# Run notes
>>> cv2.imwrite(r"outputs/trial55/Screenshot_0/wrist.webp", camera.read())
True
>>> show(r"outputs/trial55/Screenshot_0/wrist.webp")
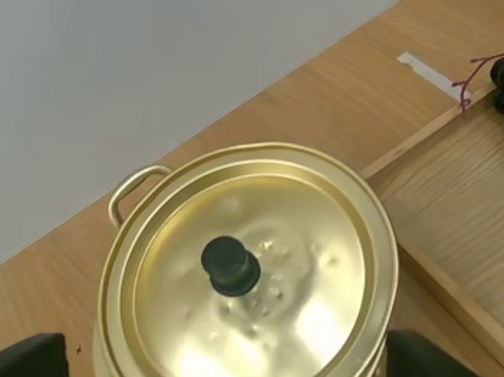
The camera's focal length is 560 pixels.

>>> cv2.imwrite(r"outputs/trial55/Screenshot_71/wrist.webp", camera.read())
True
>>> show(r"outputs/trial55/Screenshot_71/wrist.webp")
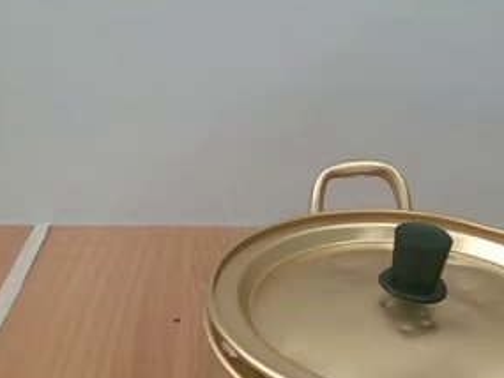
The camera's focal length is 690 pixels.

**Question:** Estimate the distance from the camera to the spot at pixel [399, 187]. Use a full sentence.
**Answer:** The distance between the lens and the spot at pixel [399, 187] is 36.3 centimetres.

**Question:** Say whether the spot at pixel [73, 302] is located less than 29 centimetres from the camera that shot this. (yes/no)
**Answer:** no

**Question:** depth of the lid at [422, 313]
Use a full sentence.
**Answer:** Looking through the camera, the lid at [422, 313] is about 26.2 centimetres away.

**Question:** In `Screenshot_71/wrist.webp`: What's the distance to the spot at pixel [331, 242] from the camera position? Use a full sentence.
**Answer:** The spot at pixel [331, 242] appears at a camera distance of 32.7 centimetres.

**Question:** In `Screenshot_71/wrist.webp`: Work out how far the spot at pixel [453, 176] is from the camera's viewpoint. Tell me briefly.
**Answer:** The depth of the spot at pixel [453, 176] is 47.4 centimetres.

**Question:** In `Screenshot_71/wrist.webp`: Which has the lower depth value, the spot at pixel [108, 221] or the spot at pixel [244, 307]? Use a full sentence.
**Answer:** The spot at pixel [108, 221] and the spot at pixel [244, 307] differ in depth, and the closer of them is the spot at pixel [244, 307].

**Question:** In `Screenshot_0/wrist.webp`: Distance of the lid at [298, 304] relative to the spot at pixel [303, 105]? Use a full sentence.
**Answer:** The Euclidean distance from the spot at pixel [303, 105] to the lid at [298, 304] measures 22.8 centimetres.

